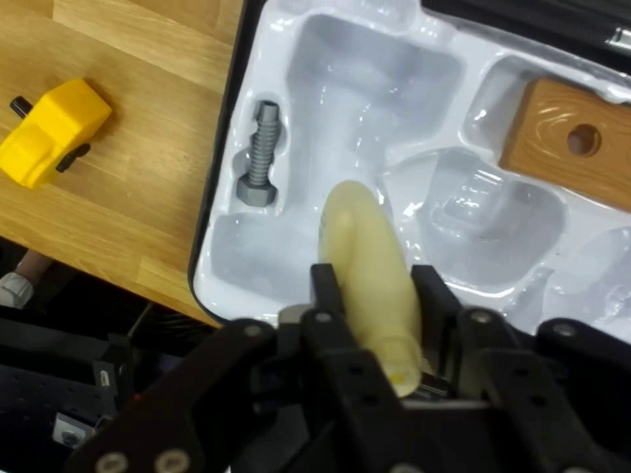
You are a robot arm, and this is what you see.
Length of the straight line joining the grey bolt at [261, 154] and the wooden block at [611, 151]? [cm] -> 14.9 cm.
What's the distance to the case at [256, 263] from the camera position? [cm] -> 25.5 cm.
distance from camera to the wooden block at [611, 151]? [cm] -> 20.8 cm.
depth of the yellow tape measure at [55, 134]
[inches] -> 9.8 in.
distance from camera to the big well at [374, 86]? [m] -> 0.222 m.
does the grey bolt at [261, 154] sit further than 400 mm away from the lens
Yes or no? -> No.
